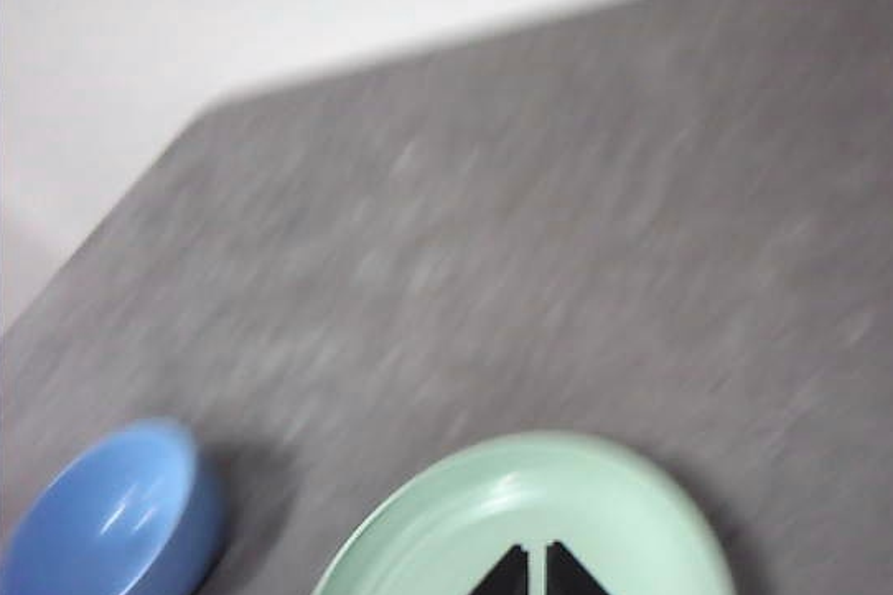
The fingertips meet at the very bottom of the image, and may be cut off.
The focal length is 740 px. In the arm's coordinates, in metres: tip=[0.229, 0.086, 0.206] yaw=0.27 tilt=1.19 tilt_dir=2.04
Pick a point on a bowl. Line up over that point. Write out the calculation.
Bowl: pixel (107, 534)
Spot straight below the gripper: below the picture
Error right in the picture ~ -0.366 m
Error up in the picture ~ 0.197 m
Picture right, in the arm's axes = (cos(yaw), sin(yaw)) = (cos(0.27), sin(0.27)) = (0.964, 0.267)
Picture up, in the arm's axes = (-sin(yaw), cos(yaw)) = (-0.267, 0.964)
Move = error right * picture right + error up * picture up = -0.366 * (0.964, 0.267) + 0.197 * (-0.267, 0.964) = (-0.405, 0.092) m
Goal = tip + move = (0.229, 0.086) + (-0.405, 0.092) = (-0.176, 0.178) m
Distance to move = sqrt((-0.405)**2 + 0.092**2) = 0.415 m
Lined up already (within 0.02 m)? 0.415 >= 0.02, so no
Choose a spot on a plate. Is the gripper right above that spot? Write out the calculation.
Plate: pixel (439, 566)
Spot straight below the gripper: below the picture
Error right in the picture ~ -0.133 m
Error up in the picture ~ 0.127 m
Picture right, in the arm's axes = (cos(yaw), sin(yaw)) = (cos(0.27), sin(0.27)) = (0.964, 0.267)
Picture up, in the arm's axes = (-sin(yaw), cos(yaw)) = (-0.267, 0.964)
Move = error right * picture right + error up * picture up = -0.133 * (0.964, 0.267) + 0.127 * (-0.267, 0.964) = (-0.162, 0.087) m
Goal = tip + move = (0.229, 0.086) + (-0.162, 0.087) = (0.067, 0.173) m
Distance to move = sqrt((-0.162)**2 + 0.087**2) = 0.184 m
Lined up (within 0.02 m)? 0.184 >= 0.02, so no
